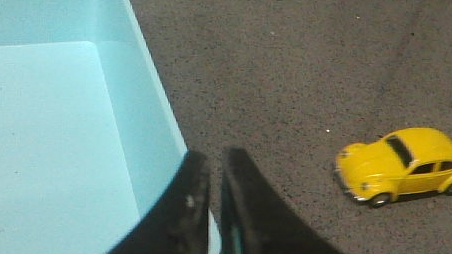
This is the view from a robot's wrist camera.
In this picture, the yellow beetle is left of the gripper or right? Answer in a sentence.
The answer is right.
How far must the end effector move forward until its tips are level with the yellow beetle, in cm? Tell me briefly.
About 21.4cm, forward only.
